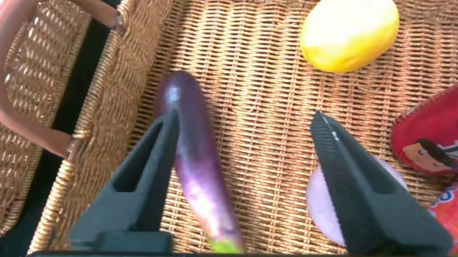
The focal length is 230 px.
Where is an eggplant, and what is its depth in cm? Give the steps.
Pixel: (195, 157)
Edge pixels: (176, 170), (218, 159)
Apparent size = √((218 − 176)² + (170 − 159)²) = 43 px
Actual size ≈ 3.5 cm
Distance = focal length × actual size ÷ apparent size = 230 × 3.5 ÷ 43 = 18.7 cm
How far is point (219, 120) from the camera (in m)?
0.23
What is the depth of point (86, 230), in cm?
6.7
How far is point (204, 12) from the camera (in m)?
0.26
